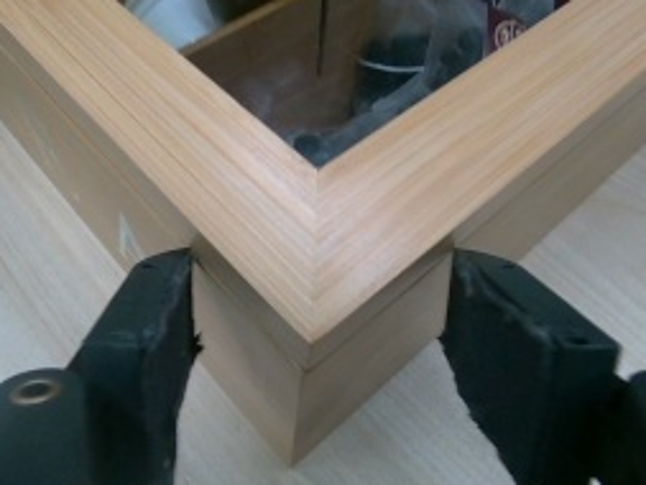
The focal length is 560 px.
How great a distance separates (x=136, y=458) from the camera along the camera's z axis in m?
0.07

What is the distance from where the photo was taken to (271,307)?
85 millimetres

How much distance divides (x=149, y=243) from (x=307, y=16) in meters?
0.08

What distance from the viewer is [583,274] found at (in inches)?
7.76

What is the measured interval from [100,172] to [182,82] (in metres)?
0.03

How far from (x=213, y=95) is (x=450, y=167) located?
0.153 ft

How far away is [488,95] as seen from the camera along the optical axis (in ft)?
0.37

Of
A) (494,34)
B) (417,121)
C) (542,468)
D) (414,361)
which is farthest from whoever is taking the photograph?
(414,361)

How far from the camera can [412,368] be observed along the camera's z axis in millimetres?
172

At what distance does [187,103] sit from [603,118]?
3.18 inches

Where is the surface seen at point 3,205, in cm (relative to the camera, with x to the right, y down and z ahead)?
(-11.7, -1.4, 19.4)

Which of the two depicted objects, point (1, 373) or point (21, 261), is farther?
point (21, 261)

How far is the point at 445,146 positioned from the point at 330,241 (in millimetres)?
31

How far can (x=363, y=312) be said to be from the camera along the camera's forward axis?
0.09 metres

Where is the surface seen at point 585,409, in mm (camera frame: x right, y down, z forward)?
(33, 21, 72)

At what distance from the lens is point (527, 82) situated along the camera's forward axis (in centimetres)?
11.7

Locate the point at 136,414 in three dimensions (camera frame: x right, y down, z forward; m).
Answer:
(-0.022, 0.020, 0.064)

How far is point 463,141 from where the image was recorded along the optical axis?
0.348ft

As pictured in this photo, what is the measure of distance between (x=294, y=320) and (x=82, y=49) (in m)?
0.07

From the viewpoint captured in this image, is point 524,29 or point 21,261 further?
point 21,261

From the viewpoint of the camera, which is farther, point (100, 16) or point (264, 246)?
point (100, 16)

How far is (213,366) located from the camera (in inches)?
5.95

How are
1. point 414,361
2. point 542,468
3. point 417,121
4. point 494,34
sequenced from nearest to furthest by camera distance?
point 542,468 < point 417,121 < point 494,34 < point 414,361
